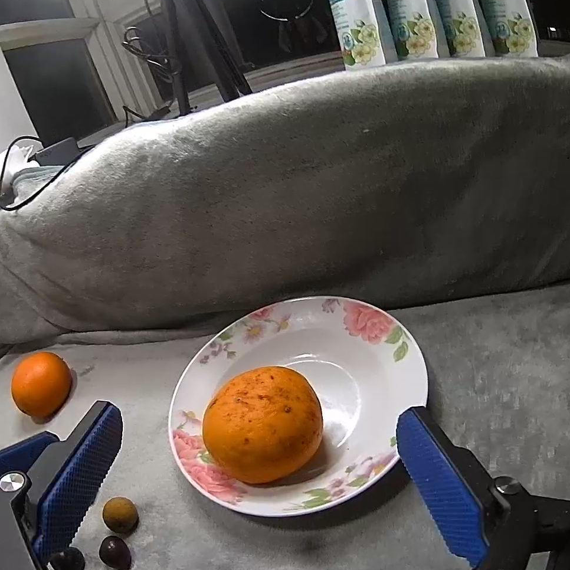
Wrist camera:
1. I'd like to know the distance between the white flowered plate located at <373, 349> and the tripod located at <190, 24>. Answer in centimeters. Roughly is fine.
The actual distance between the white flowered plate located at <373, 349> and the tripod located at <190, 24> is close to 35cm.
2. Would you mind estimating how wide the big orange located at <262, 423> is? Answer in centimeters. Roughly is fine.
Width-wise, the big orange located at <262, 423> comes in at 7cm.
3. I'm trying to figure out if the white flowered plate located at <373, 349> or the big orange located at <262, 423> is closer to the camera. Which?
Checking the white flowered plate located at <373, 349> against the big orange located at <262, 423>, the one with less depth is the big orange.
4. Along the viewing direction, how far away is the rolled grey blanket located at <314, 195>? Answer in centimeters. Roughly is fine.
The camera sees the rolled grey blanket located at <314, 195> at a depth of 25cm.
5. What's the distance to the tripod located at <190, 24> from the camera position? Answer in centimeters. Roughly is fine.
The z-distance from the camera to the tripod located at <190, 24> is 28cm.
